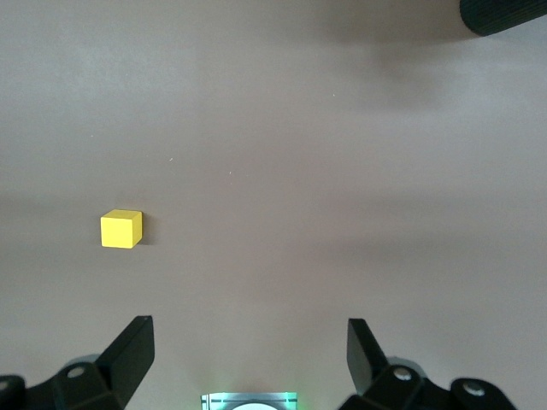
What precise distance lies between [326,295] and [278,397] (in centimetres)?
25.0

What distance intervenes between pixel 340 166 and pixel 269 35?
235 mm

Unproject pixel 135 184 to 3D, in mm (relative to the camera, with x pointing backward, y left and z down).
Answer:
(-555, 236, -37)

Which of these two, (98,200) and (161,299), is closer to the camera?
(98,200)

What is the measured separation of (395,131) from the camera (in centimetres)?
54.7

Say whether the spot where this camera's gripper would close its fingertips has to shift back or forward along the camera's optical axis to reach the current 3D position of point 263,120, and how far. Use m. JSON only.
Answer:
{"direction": "forward", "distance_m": 0.371}

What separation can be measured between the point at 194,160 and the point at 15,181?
30.1cm

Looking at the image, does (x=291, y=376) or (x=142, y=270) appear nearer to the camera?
(x=142, y=270)

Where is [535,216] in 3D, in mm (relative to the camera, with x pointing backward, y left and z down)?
(-593, -471, 19)

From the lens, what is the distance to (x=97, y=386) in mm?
102

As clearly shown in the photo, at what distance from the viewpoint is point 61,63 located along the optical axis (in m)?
0.503

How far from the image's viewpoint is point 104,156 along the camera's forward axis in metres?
0.541

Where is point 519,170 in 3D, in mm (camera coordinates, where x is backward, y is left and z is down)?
(-570, -424, -63)

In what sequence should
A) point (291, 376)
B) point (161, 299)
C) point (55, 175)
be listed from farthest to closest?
point (291, 376), point (161, 299), point (55, 175)

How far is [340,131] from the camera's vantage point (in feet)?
1.784

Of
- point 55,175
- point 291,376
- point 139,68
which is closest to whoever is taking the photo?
point 139,68

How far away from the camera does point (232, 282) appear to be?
1.989ft

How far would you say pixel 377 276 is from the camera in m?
0.613

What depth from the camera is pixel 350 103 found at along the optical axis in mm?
533

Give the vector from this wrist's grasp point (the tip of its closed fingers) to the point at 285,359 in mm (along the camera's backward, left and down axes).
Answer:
(-489, -31, 243)

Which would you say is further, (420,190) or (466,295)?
(466,295)

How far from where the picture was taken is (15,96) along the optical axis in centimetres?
51.2

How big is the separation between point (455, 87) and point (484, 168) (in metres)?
0.150

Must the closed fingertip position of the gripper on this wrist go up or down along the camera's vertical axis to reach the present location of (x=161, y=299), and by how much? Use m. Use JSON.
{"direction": "down", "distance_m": 0.113}

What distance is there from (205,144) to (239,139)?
0.057 meters

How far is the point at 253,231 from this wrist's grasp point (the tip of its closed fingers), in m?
0.420

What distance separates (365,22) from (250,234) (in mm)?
386
